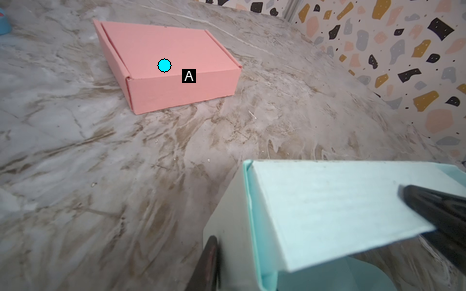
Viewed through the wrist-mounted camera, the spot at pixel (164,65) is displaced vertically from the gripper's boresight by 87 mm up.
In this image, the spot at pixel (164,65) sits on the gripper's left.
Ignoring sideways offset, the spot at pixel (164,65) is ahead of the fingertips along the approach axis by 144 mm.
